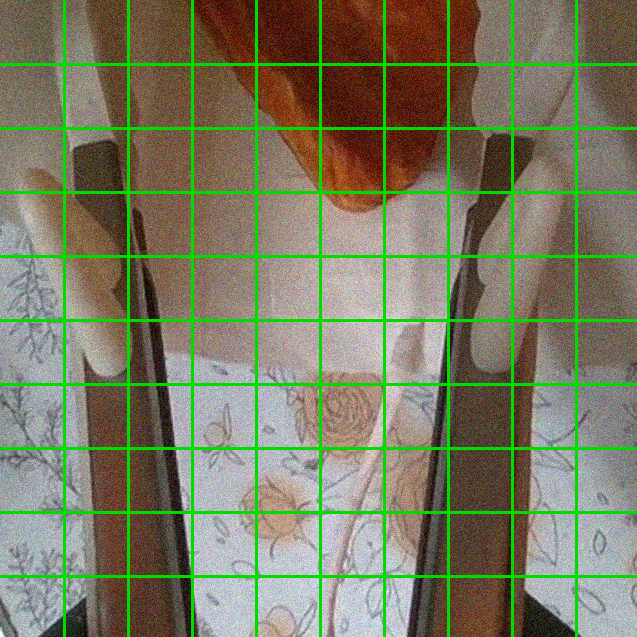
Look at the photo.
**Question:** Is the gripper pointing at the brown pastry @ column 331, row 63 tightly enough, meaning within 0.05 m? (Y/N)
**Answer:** N

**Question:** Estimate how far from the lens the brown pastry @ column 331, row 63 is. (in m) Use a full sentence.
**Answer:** The estimated depth of the brown pastry @ column 331, row 63 from the camera is 0.15 m.

